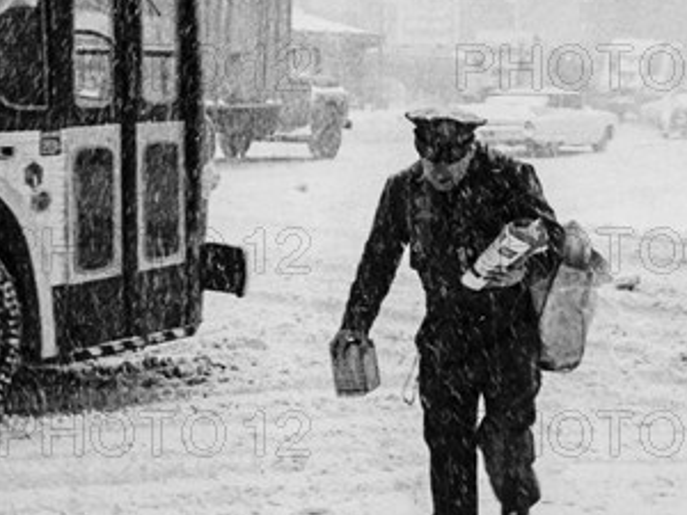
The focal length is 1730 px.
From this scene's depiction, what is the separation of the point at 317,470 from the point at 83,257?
65.6 inches

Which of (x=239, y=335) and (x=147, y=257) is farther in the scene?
(x=239, y=335)

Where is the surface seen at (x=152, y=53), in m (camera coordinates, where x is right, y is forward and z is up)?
(-0.93, 8.41, 1.00)

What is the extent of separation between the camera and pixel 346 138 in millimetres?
35928

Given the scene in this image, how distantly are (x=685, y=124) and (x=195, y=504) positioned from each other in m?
33.9

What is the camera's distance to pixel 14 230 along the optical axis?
7.63 m

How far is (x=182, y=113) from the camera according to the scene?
28.2ft

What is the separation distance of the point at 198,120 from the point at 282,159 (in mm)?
19180

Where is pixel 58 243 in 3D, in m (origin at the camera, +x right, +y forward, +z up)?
(-1.30, 7.83, 0.06)

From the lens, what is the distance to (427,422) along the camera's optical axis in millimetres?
5578

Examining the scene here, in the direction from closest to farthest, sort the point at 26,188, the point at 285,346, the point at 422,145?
the point at 422,145 → the point at 26,188 → the point at 285,346

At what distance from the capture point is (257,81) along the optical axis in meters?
26.8

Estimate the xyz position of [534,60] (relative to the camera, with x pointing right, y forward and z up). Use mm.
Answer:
(7216, 65854, 7450)

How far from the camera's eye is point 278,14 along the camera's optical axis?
27438 millimetres

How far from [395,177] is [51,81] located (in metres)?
2.69

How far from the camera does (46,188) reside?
25.4ft

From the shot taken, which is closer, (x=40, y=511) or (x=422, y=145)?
(x=422, y=145)

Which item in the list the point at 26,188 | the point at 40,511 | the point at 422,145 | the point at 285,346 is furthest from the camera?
the point at 285,346

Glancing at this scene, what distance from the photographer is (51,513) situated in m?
6.33

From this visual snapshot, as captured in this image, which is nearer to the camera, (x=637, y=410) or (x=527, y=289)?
(x=527, y=289)

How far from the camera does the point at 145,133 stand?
328 inches

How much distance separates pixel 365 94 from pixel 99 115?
50850mm

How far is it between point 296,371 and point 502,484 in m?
3.59
